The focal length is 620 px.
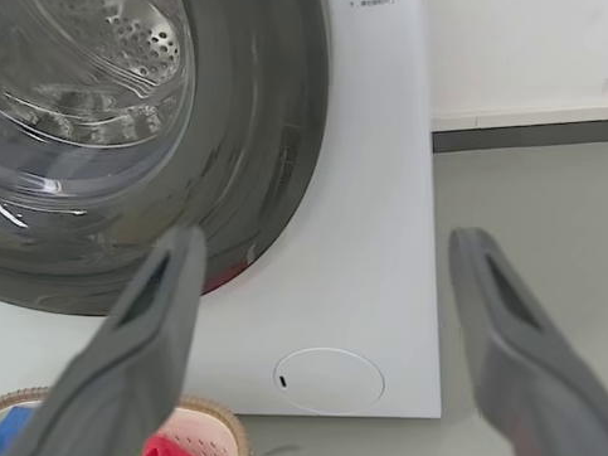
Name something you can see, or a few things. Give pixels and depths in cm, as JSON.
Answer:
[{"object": "door", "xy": [258, 14], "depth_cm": 37.5}]

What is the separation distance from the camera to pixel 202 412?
56.9cm

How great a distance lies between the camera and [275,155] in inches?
17.02

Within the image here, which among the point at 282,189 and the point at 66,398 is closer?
the point at 66,398

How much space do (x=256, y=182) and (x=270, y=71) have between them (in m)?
0.087

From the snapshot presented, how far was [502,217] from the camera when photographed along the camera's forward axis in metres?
0.952

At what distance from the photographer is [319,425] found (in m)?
0.712

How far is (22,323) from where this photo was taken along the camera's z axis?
652mm

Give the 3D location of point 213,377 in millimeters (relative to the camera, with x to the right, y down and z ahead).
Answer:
(-97, 158, 665)

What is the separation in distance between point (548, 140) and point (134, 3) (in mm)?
823

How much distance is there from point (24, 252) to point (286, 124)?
282mm

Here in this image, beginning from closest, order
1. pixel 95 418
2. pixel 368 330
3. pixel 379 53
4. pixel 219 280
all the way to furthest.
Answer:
pixel 95 418, pixel 379 53, pixel 219 280, pixel 368 330

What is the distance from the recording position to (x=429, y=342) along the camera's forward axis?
1.927 feet

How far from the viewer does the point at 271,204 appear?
0.456 meters

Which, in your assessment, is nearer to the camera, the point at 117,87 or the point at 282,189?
the point at 282,189

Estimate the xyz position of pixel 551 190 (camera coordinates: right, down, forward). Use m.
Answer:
(0.397, -0.060, 0.986)

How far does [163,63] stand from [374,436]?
0.452m

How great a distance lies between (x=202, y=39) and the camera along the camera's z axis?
41.1cm
